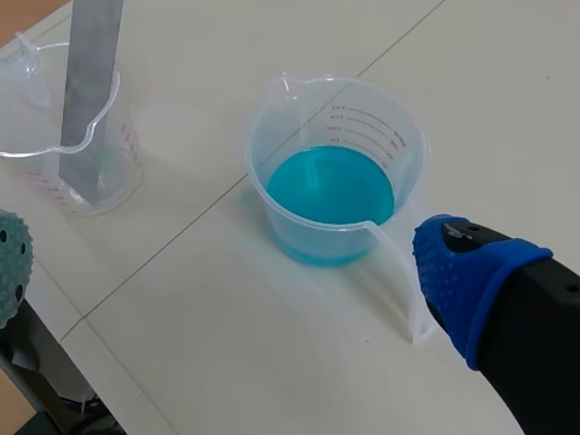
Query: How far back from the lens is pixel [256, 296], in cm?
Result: 29.8
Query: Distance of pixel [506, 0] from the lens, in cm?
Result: 40.1
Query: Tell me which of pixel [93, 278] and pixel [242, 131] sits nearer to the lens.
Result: pixel [93, 278]
